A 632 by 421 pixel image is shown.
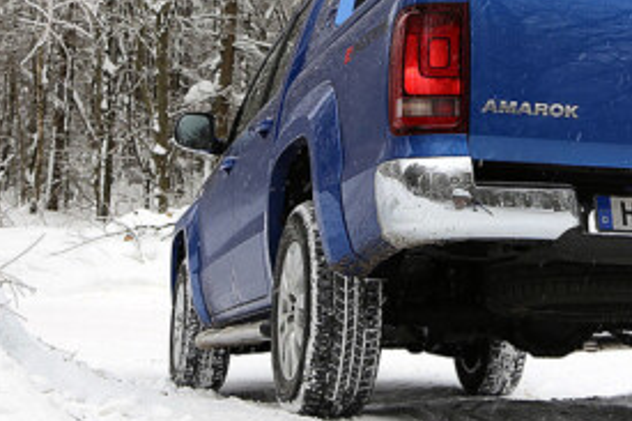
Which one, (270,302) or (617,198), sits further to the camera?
(270,302)

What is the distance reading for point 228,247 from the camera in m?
5.97

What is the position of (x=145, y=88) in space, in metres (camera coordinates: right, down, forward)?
(-3.19, -2.32, 21.23)

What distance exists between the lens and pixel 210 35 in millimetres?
24321

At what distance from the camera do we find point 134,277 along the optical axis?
14523 mm

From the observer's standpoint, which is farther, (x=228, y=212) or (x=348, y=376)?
(x=228, y=212)

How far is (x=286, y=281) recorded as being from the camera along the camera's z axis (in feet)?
15.6

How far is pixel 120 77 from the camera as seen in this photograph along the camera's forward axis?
28625 mm

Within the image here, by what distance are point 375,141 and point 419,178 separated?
31cm

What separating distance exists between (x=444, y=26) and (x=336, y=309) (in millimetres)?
1269

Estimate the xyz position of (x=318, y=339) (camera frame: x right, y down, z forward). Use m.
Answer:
(0.01, 0.48, 4.21)

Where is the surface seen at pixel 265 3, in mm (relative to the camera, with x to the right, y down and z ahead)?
(-1078, -4410, 23416)

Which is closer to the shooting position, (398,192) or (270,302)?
(398,192)

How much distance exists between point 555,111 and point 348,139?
84cm

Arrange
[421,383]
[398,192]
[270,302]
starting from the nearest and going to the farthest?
[398,192], [270,302], [421,383]

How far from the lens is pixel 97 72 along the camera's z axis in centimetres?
2583

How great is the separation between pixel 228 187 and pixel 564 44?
303 cm

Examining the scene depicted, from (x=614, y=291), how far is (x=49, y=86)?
25110 mm

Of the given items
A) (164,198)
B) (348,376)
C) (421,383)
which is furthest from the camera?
(164,198)

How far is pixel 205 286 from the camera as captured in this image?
6692 mm

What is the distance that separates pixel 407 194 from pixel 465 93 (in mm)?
366

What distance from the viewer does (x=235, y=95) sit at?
22.6 meters

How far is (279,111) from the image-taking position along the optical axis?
5.21m
